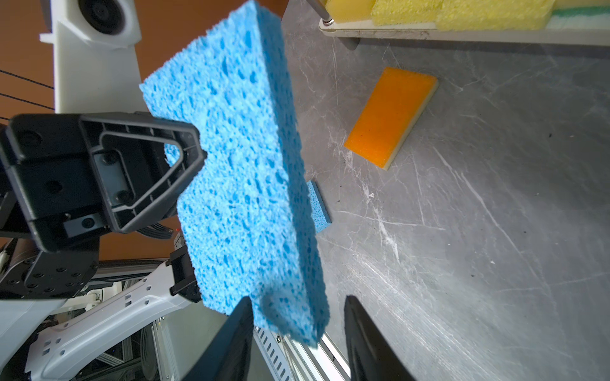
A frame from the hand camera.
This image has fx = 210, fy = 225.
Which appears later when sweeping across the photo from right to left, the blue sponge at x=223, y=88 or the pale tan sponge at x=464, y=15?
the blue sponge

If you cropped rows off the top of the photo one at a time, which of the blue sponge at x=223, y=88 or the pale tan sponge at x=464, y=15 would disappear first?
the pale tan sponge

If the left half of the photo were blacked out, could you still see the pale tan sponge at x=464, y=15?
yes

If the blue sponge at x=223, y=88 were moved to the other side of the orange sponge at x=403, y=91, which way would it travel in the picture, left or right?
right

